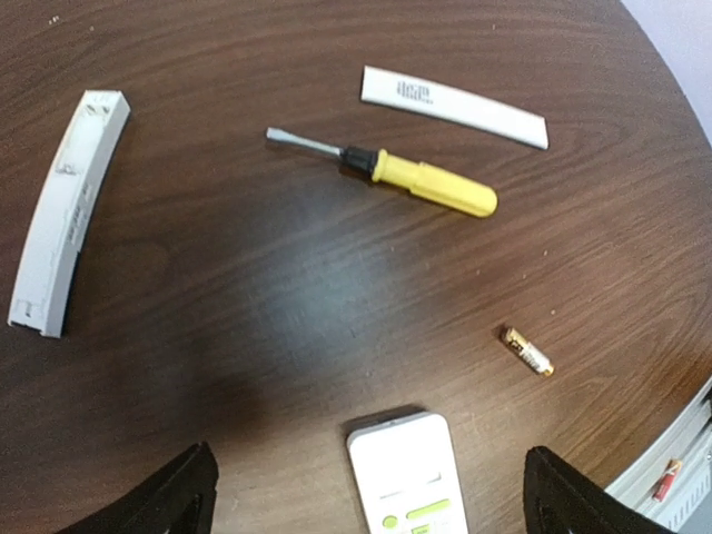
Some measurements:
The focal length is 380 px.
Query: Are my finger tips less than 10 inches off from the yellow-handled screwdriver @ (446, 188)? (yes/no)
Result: Yes
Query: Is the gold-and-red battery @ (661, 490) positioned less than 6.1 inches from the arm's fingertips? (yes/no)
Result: No
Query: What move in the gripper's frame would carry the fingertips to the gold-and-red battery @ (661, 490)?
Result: 10.4 inches right, 7.1 inches down, 2.7 inches forward
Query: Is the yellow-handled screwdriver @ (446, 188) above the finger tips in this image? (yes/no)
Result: Yes
